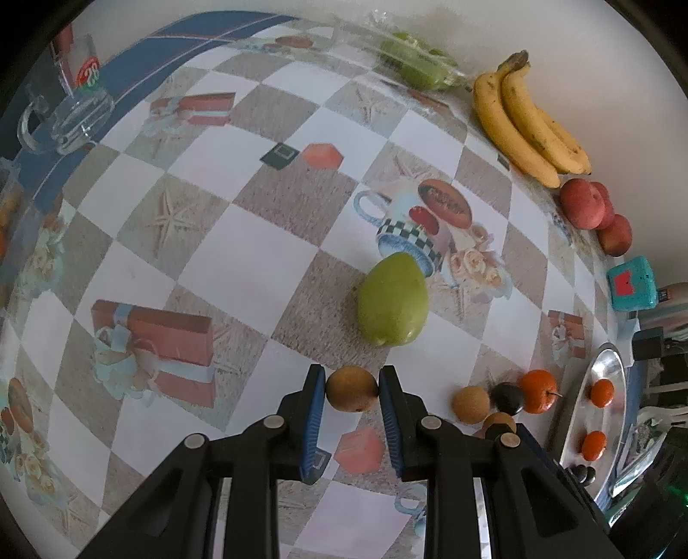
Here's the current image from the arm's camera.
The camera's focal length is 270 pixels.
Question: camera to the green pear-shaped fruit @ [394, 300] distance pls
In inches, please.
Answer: 5.0 inches

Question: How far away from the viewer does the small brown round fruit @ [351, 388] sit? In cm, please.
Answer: 12.0 centimeters

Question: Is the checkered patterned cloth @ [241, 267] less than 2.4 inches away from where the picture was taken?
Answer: no

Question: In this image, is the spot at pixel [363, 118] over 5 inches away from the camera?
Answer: yes

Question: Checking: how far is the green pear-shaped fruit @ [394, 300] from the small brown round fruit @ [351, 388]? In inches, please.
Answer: 1.9 inches

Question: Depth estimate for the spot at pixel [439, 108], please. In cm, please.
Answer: 23.0 centimeters

